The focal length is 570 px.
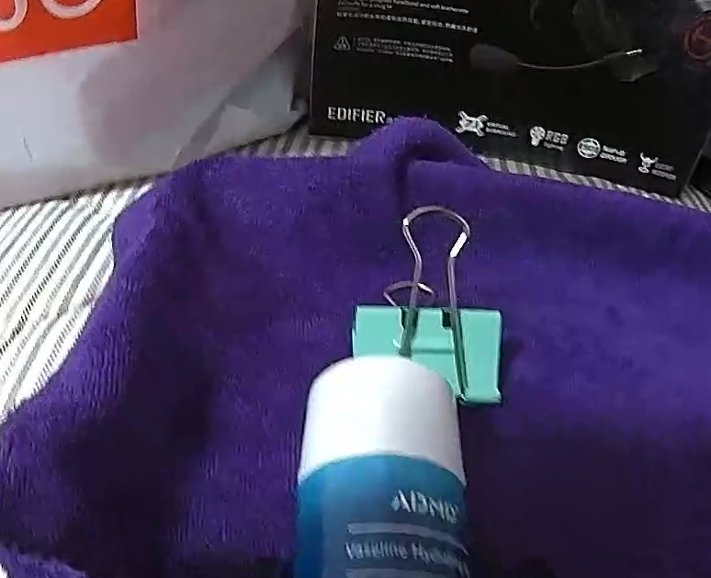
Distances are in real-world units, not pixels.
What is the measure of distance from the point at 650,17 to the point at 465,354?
20.1 centimetres

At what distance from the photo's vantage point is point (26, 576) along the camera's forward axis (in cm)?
7.8

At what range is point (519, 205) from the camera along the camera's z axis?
0.645 feet

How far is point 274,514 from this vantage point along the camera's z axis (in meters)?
0.129

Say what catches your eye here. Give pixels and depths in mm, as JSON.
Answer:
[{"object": "blue-and-white stick tube", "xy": [384, 527], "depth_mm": 92}, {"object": "purple towel", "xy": [641, 527], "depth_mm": 128}, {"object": "teal binder clip", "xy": [430, 344], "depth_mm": 154}]

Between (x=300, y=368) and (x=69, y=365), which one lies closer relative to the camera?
(x=69, y=365)

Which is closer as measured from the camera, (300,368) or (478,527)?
(478,527)

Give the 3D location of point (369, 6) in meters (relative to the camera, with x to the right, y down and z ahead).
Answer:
(0.004, -0.134, 0.242)

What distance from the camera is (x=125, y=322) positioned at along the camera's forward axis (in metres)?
0.137

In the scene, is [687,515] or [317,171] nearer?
[687,515]

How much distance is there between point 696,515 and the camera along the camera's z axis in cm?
13.1

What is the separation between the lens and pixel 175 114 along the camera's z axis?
0.234m

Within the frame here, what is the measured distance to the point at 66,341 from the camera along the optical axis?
7.04 inches

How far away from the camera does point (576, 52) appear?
244 millimetres

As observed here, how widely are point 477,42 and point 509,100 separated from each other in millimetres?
35

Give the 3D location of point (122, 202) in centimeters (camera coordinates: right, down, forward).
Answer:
(-10.6, -4.4, 24.4)

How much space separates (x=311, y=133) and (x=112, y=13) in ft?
0.439
